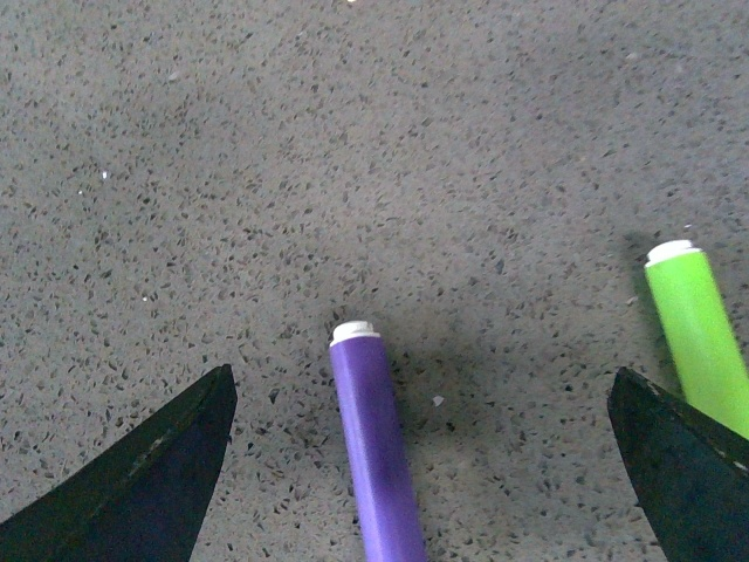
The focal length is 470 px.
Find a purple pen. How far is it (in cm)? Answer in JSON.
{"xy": [386, 502], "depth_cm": 11.9}
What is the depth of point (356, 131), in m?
0.168
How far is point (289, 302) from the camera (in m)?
0.149
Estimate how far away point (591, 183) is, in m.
0.153
